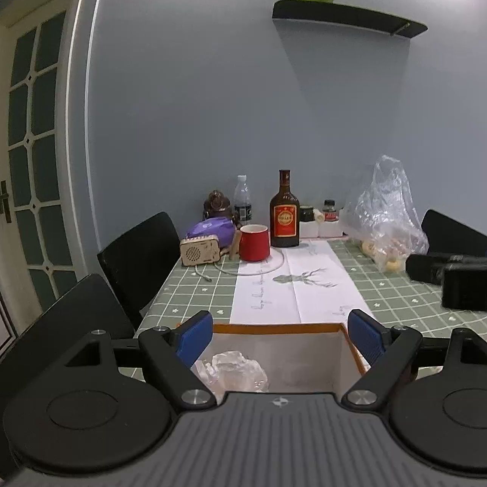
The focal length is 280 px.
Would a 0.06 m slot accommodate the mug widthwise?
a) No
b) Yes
a) No

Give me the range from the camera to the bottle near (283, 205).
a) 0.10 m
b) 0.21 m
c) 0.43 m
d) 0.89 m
d) 0.89 m

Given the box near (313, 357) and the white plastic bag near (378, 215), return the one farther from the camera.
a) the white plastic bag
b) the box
a) the white plastic bag

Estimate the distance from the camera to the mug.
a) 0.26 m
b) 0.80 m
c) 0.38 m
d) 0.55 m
b) 0.80 m

